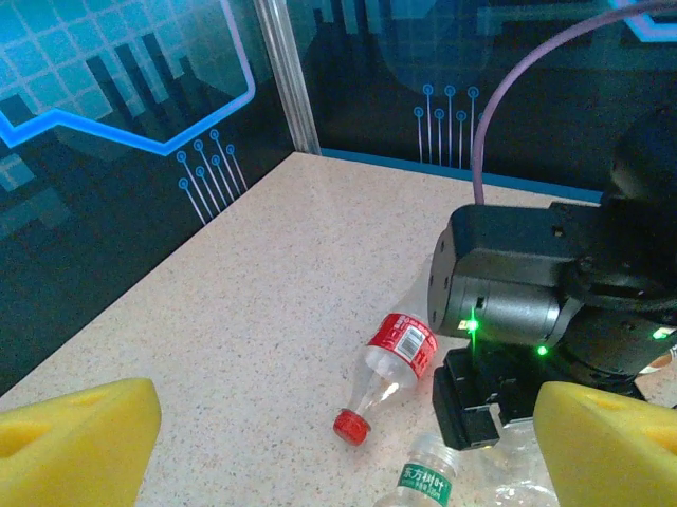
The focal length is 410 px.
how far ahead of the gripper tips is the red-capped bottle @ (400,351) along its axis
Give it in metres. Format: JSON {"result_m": 0.237}
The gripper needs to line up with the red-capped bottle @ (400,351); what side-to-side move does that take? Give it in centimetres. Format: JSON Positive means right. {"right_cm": 5.3}
